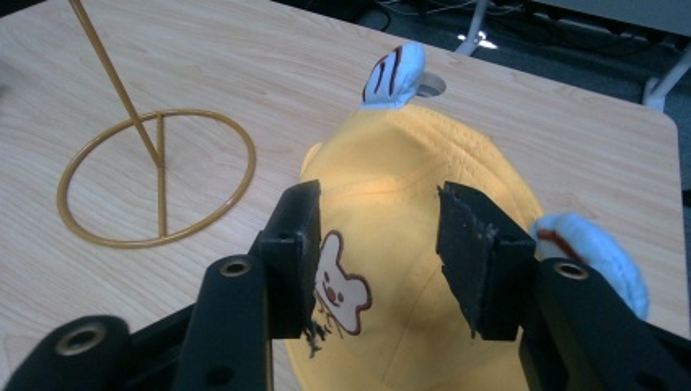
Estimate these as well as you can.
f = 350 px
Depth ordering question: the point at (546, 114) in front of the point at (509, 35) relative to the camera? True or false?
True.
Camera-wise, the point at (64, 310) or the point at (167, 108), which is closer?
Looks like the point at (64, 310).
depth from camera for the point at (245, 65)
[centimetres]
Its depth is about 41.4 centimeters.
